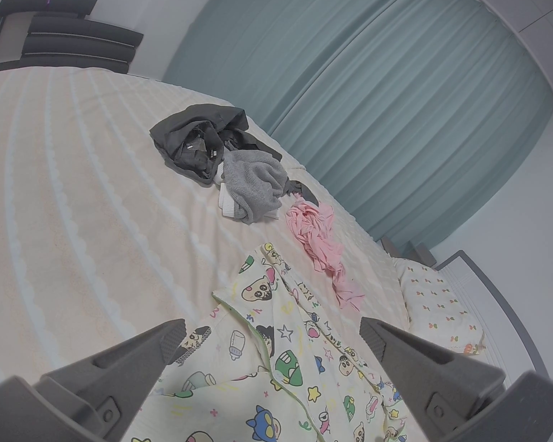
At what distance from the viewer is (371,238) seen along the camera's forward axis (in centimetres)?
114.5

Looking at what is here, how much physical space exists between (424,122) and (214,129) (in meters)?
1.515

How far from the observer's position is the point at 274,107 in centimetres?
143.0

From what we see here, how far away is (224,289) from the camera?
0.251 meters

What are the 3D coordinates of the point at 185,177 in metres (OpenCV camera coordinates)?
(-0.194, -0.095, 0.367)

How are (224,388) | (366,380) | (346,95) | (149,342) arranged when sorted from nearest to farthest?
1. (149,342)
2. (224,388)
3. (366,380)
4. (346,95)

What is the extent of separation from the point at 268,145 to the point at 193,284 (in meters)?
0.938

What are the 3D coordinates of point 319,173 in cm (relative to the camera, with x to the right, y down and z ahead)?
(35.4, -39.5, 149.3)

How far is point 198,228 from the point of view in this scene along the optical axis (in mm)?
295

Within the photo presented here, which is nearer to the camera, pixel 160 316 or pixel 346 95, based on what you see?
pixel 160 316

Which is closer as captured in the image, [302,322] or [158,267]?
[158,267]

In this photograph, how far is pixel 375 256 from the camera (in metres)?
0.900

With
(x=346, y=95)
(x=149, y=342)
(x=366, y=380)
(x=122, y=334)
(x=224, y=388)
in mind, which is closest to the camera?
(x=149, y=342)

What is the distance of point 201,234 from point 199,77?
2087 millimetres

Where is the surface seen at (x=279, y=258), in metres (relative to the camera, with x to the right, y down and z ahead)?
(0.005, 0.074, 0.358)

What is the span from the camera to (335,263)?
45.5cm

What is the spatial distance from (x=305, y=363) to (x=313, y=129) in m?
1.523

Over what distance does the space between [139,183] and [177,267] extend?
173 mm

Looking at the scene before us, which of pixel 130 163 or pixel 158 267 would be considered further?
pixel 130 163

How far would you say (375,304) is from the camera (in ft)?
1.762

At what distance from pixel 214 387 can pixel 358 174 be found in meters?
1.531

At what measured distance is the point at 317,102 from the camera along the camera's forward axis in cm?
131.4

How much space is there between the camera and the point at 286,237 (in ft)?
1.523
